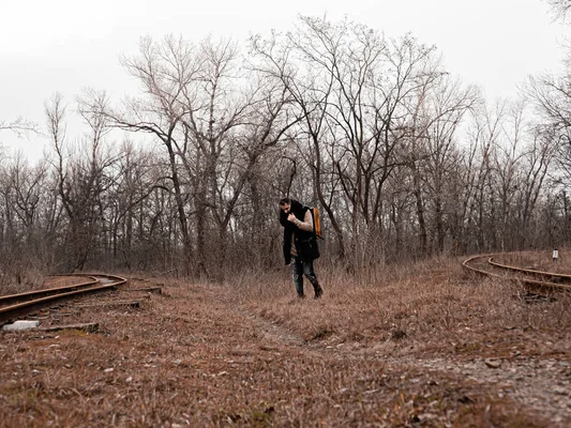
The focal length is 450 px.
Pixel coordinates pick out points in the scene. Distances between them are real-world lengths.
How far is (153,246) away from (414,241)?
19.0 m

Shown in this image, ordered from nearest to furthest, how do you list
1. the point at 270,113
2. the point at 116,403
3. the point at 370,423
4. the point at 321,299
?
the point at 370,423 < the point at 116,403 < the point at 321,299 < the point at 270,113

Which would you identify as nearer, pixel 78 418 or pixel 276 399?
pixel 78 418

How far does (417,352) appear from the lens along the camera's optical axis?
4.44 metres

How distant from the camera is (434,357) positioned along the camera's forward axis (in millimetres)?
4150

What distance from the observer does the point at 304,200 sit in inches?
1477

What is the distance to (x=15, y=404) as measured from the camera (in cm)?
288

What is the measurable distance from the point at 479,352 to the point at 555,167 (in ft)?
104

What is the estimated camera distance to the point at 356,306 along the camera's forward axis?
24.6 ft

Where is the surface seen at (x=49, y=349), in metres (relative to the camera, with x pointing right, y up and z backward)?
(-2.26, -1.30, -4.42)

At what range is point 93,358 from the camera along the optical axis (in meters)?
4.18

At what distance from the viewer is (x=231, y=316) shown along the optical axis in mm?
8823

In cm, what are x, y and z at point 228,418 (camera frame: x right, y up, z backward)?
(-37, -133, -296)

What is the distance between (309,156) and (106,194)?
2163 cm

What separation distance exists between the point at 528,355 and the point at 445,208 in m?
27.7

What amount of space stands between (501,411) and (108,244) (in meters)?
43.1

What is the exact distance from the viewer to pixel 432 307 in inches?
241

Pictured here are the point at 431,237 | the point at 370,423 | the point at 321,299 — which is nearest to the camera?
the point at 370,423

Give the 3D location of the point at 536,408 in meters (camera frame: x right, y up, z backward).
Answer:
(1.36, -1.06, -2.44)

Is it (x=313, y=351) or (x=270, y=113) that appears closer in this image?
(x=313, y=351)

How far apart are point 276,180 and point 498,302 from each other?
22.2 metres

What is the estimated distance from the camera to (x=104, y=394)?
10.9 ft

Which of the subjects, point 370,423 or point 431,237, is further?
point 431,237
